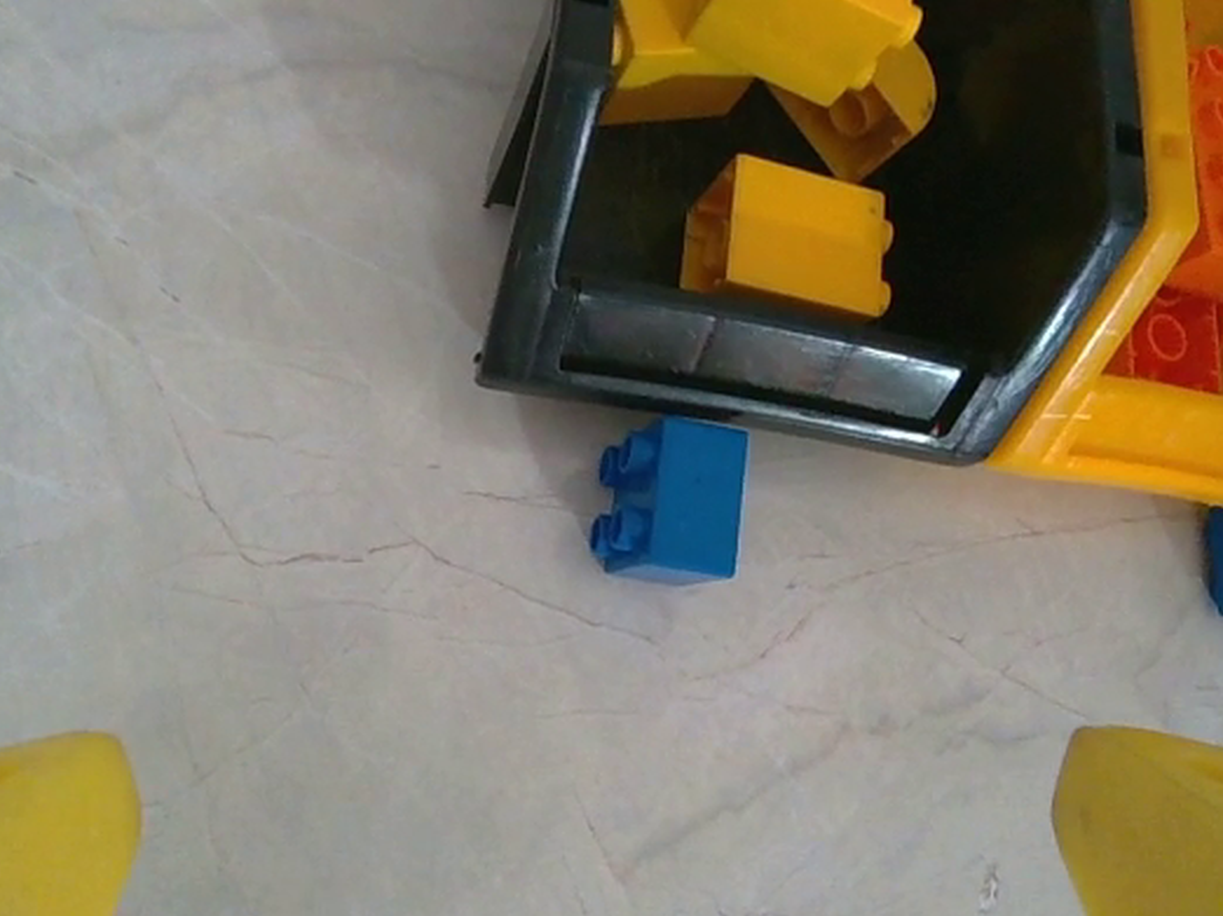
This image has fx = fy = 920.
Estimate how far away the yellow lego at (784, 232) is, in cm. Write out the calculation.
Real size ~ 4.9 cm
Edge pixels: (690, 218), (890, 248)
Size in pixels = sqrt((890 - 690)**2 + (248 - 218)**2) = 202 px
Distance = focal length * real size / size in pixels = 920 * 4.9 / 202 = 22.3 cm
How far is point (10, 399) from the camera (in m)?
0.187
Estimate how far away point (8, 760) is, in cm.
8.2
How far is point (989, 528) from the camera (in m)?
0.246
